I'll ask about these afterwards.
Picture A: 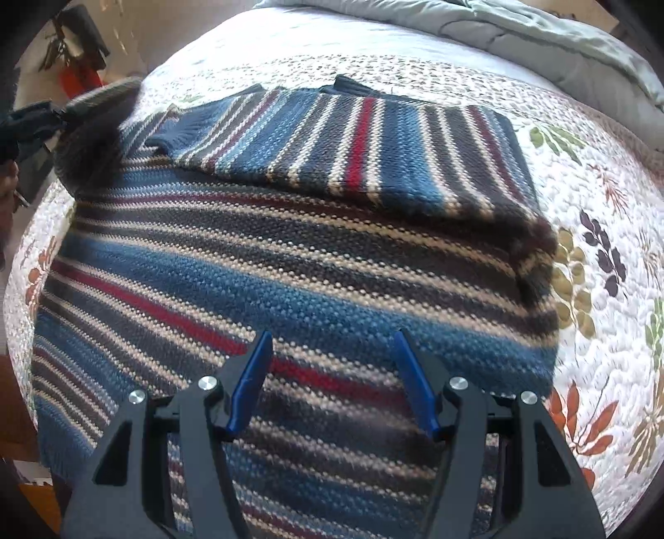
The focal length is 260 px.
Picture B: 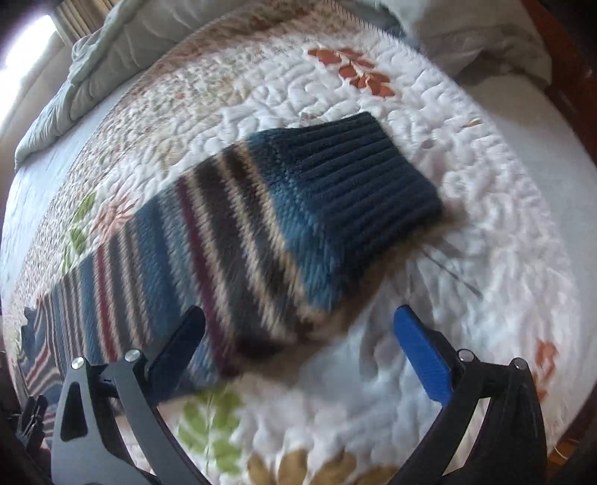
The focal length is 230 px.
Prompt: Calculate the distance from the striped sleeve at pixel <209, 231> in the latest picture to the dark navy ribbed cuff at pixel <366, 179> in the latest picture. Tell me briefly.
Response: About 91 millimetres apart.

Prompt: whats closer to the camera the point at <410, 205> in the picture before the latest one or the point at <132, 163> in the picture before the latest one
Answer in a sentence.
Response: It looks like the point at <410, 205> in the picture before the latest one is nearer.

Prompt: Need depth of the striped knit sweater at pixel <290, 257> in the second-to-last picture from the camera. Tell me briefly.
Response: I'd estimate 155 millimetres.

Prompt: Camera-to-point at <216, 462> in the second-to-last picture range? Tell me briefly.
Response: It's roughly 45 millimetres from the lens.

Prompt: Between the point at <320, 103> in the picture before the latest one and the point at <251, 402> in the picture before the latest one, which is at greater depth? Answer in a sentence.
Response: The point at <320, 103> in the picture before the latest one is more distant.

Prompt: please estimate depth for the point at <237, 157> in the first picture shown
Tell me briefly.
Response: Looks like 184 millimetres.

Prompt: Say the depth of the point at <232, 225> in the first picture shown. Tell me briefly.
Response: Approximately 170 millimetres.

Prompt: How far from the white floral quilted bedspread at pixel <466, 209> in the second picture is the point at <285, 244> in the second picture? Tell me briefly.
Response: About 111 millimetres, straight-line.

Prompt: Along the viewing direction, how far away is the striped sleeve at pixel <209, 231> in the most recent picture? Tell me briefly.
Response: It's 121 millimetres away.

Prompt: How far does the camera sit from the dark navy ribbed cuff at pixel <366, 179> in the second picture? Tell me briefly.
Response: About 117 millimetres from the camera.

